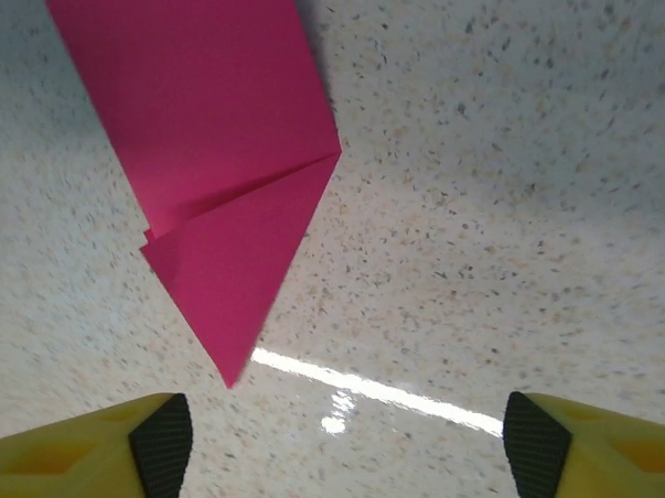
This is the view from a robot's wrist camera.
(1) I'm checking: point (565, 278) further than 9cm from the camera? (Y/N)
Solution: Y
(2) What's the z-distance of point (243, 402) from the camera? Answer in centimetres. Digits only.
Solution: 22.8
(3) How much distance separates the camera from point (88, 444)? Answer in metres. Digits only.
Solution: 0.068
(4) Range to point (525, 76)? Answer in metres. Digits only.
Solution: 0.163
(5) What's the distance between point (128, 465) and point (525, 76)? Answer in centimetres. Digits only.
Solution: 17.5
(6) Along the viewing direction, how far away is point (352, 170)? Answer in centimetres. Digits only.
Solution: 19.3
